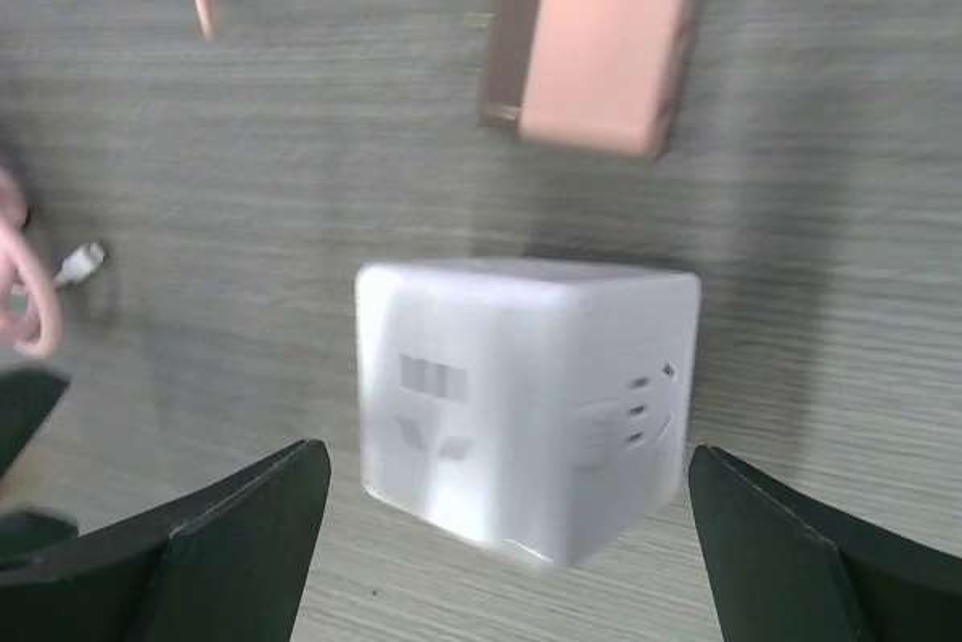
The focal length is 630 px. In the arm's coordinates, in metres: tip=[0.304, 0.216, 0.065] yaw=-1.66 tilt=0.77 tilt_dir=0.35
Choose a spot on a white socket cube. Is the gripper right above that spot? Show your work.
White socket cube: pixel (523, 409)
Where the gripper would land: (505, 459)
Gap right in the picture ≈ 0.013 m
Gap up in the picture ≈ 0.018 m
Picture right, in the arm's axes = (cos(yaw), sin(yaw)) = (cos(-1.66), sin(-1.66)) = (-0.089, -0.996)
Picture up, in the arm's axes = (-sin(yaw), cos(yaw)) = (0.996, -0.089)
Move = gap right × picture right + gap up × picture up = 0.013 × (-0.089, -0.996) + 0.018 × (0.996, -0.089) = (0.017, -0.015) m
New position = tip + move = (0.304, 0.216) + (0.017, -0.015) = (0.321, 0.201) m
Length of the move = √(0.017² + (-0.015)²) = 0.023 m
Lined up (within 0.02 m)? 0.023 ≥ 0.02, so no
